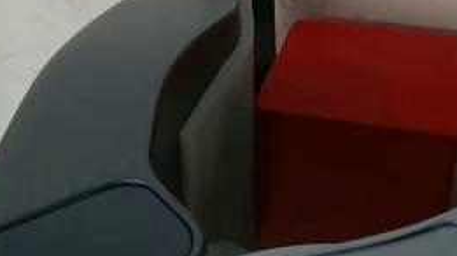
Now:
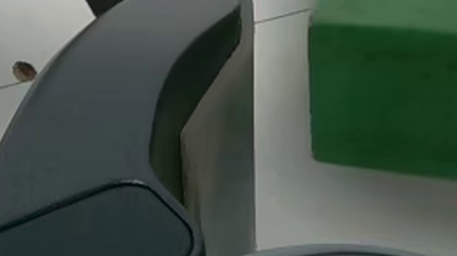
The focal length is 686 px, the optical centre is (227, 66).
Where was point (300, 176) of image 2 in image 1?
out of view
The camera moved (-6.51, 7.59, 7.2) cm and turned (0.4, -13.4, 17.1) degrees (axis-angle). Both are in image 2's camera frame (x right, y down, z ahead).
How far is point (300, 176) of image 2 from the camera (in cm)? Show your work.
Match in image 1: out of view, so can't triangulate
Estimated depth: about 21.9 cm
